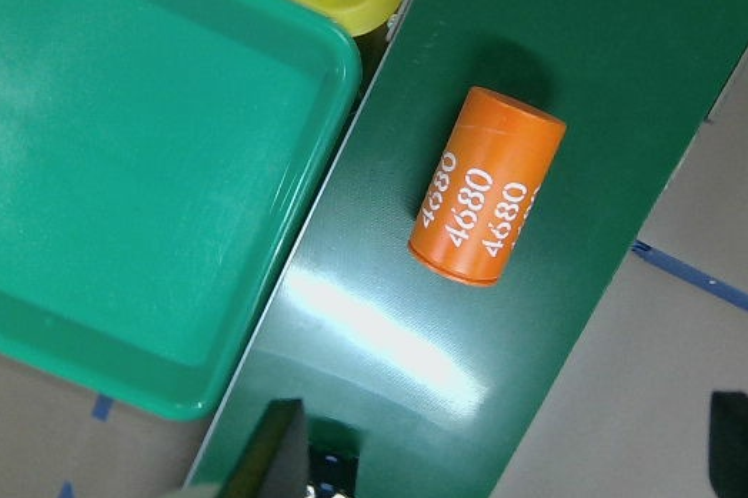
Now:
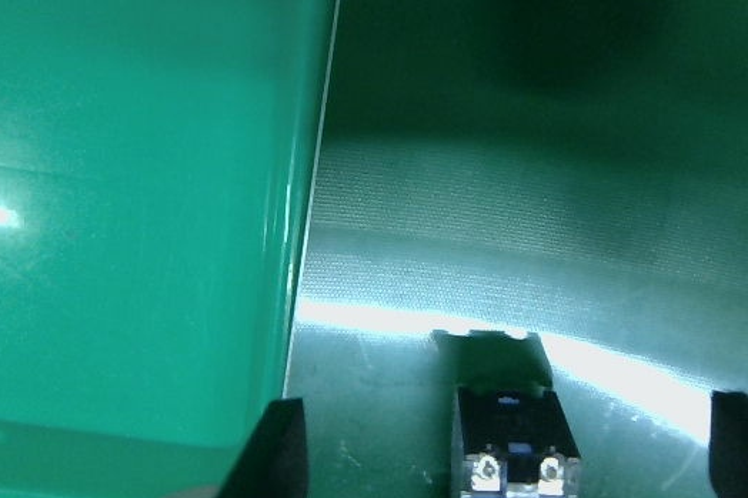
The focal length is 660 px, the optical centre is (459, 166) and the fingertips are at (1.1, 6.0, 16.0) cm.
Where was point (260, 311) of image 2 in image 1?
[239, 288]
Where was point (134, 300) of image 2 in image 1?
[163, 259]
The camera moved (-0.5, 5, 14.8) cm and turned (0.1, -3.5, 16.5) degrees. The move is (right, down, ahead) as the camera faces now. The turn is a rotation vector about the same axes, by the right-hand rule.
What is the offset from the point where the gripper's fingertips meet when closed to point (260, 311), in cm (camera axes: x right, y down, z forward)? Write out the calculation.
In image 1: (239, 288)
Lens distortion: small
With the camera's turn undone = (239, 288) rotated by (-0.1, 3.5, -16.5) degrees = (325, 338)
Parallax in x = 325 - 260 = 65 px
Pixels from centre = 325 - 459 = -134 px
Depth = (focal length · move right - pixels from centre · move ahead) / parallax = (660 · (-0.5) - (-134) · 14.8) / 65 = (-330 - (-1983.2)) / 65 = 1653.2 / 65 = 25.4 cm
Right of the camera = (x - centre x) · depth / focal length = (260 - 459) · 25.4 / 660 = -7.7 cm
Down from the camera = (y - centre y) · depth / focal length = (311 - 166) · 25.4 / 660 = 5.6 cm
From the fingertips = (right, down, depth) - fingertips = (-7.7, 5.6, 25.4) - (1.1, 6.0, 16.0) = (-8.8, -0.4, 9.4) cm
If I closed now, would that point be between the fingertips? no
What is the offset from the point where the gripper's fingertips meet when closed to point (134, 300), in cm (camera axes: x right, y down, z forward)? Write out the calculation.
In image 1: (163, 259)
Lens distortion: small
With the camera's turn undone = (163, 259) rotated by (-0.1, 3.5, -16.5) degrees = (247, 331)
Parallax in x = 247 - 134 = 113 px
Pixels from centre = 247 - 459 = -212 px
Depth = (focal length · move right - pixels from centre · move ahead) / parallax = (660 · (-0.5) - (-212) · 14.8) / 113 = (-330 - (-3137.6)) / 113 = 2807.6 / 113 = 24.8 cm
Right of the camera = (x - centre x) · depth / focal length = (134 - 459) · 24.8 / 660 = -12.2 cm
Down from the camera = (y - centre y) · depth / focal length = (300 - 166) · 24.8 / 660 = 5.0 cm
From the fingertips = (right, down, depth) - fingertips = (-12.2, 5.0, 24.8) - (1.1, 6.0, 16.0) = (-13.3, -1.0, 8.8) cm
If I closed now, would that point be between the fingertips? no
